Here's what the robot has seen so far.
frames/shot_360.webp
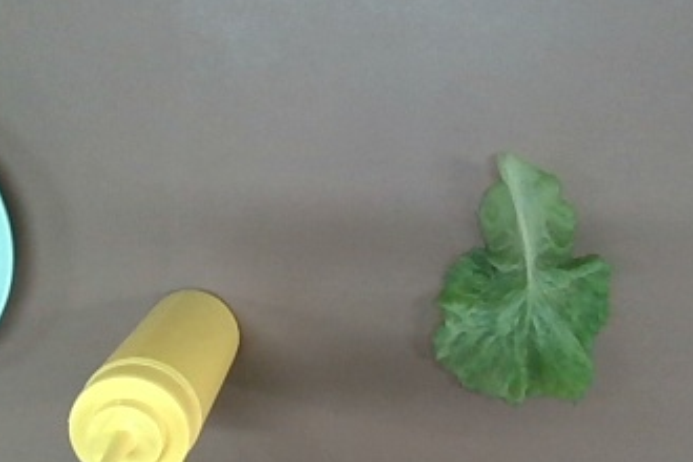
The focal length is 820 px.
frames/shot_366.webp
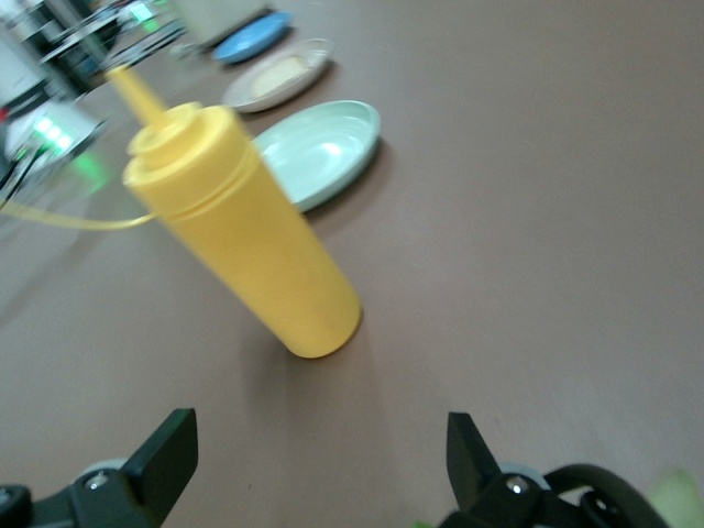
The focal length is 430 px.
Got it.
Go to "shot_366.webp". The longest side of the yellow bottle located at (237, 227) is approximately 20.1 cm.
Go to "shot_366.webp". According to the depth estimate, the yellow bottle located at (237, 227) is 21.9 cm from the camera.
